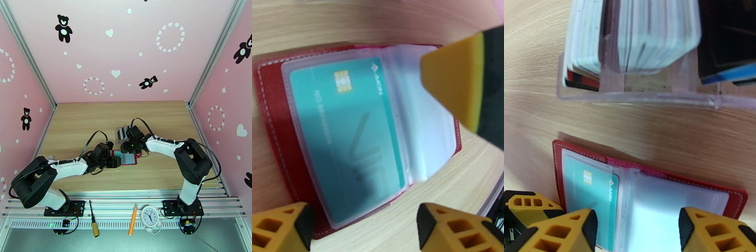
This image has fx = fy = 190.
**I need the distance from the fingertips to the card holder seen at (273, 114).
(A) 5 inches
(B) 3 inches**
B

